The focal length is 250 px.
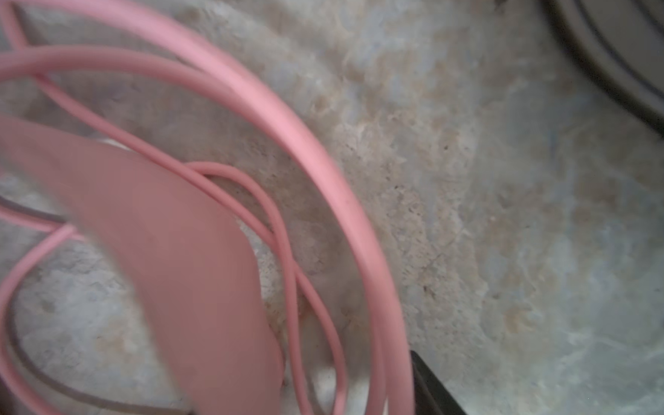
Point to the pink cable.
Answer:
[290,275]

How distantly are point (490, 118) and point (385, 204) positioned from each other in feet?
0.138

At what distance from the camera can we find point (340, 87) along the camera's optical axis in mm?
85

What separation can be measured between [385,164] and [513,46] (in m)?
0.051

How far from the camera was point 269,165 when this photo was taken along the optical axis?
8.8cm

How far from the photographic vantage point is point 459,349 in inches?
3.81

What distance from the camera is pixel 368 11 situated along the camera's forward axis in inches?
3.22

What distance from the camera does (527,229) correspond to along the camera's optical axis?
9.1 centimetres

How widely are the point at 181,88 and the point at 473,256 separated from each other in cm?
11.4

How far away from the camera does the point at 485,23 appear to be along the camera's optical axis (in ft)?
0.270

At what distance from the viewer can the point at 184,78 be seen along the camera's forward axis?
8.2 centimetres

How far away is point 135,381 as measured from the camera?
0.099 meters

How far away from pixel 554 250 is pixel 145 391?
16.6 centimetres

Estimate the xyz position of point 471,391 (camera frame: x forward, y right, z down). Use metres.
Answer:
(0.099, 0.055, 0.068)

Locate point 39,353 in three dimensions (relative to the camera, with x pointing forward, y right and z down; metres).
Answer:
(0.097, -0.120, 0.055)
